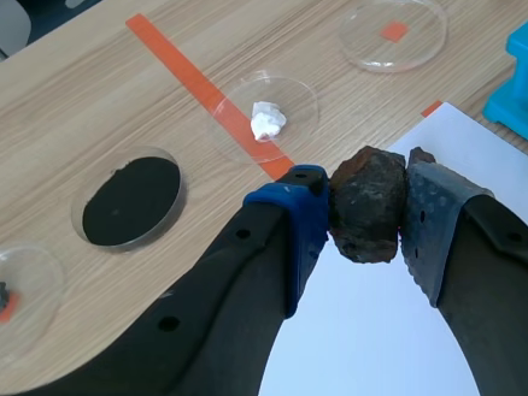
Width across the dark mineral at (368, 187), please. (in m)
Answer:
0.021 m.
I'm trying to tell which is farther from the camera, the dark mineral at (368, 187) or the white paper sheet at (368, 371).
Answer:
The white paper sheet.
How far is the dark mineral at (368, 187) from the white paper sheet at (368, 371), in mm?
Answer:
168 mm.
